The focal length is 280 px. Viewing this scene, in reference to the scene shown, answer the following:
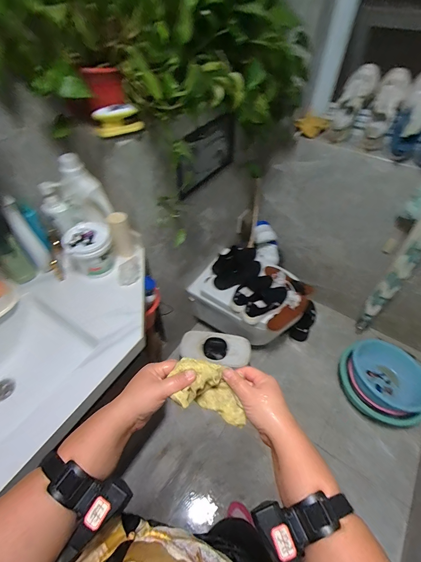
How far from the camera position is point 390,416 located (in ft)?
4.201

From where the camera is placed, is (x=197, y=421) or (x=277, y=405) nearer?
(x=277, y=405)

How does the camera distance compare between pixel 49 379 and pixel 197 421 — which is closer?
pixel 49 379

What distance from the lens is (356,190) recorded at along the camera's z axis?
1300 millimetres

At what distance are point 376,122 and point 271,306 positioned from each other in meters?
0.819

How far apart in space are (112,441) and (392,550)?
1313 millimetres

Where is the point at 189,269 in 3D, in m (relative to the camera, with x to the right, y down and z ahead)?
(-0.098, -0.055, 1.345)

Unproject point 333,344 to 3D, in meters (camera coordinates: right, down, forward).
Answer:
(0.709, 0.365, 1.627)

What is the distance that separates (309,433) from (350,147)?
50.39 inches

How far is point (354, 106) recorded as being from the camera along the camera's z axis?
43.32 inches

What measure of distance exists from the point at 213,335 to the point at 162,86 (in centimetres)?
96.5

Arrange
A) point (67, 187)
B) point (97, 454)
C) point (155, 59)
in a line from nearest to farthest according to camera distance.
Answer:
point (97, 454)
point (155, 59)
point (67, 187)

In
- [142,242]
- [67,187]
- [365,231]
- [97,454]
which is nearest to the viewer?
[97,454]

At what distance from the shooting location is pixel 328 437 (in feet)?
4.222

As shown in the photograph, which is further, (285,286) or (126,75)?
(285,286)

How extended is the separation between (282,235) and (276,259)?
7.02 inches

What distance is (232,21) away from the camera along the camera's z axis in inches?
28.01

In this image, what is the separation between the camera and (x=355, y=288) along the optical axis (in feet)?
5.120

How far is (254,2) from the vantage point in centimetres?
74.5

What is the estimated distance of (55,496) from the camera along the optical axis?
1.033 ft

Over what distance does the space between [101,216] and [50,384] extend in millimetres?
518

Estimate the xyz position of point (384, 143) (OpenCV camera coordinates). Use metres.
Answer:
(0.693, -0.544, 1.120)

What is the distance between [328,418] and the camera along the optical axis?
1332mm
